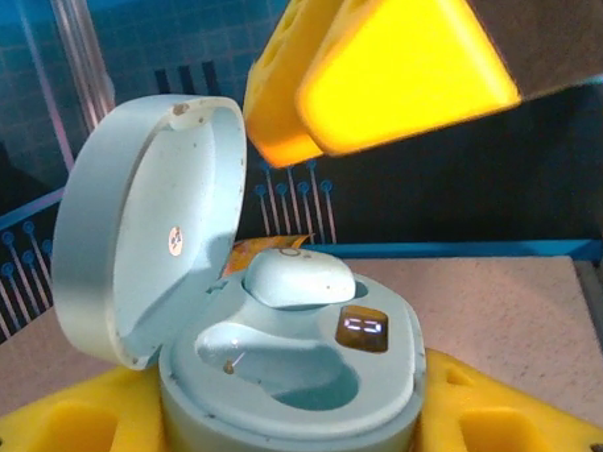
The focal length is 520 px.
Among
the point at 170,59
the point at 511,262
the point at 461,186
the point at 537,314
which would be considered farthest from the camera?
the point at 170,59

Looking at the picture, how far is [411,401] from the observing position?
0.235 feet

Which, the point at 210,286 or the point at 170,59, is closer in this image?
the point at 210,286

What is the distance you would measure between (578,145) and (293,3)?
0.608 m

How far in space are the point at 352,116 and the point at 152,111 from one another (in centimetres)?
4.5

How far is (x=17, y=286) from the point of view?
2.317 ft

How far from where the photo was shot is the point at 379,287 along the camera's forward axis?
0.099m

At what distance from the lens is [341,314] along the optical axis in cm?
8.8

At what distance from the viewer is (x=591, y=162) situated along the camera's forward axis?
0.648 meters

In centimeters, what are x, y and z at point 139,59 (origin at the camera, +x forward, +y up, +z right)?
(79.1, 26.3, -25.7)

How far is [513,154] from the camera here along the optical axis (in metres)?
0.674

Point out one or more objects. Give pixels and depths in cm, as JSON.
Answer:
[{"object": "small lit amber display", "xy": [364, 331], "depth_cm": 8.3}]

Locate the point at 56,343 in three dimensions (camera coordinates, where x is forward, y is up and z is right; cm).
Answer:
(65.3, -15.0, -31.4)

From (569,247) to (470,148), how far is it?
0.182 m

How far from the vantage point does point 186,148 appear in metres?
0.090

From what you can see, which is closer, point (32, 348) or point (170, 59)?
point (32, 348)

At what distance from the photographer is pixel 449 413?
7.5 centimetres

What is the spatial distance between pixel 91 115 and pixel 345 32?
824mm
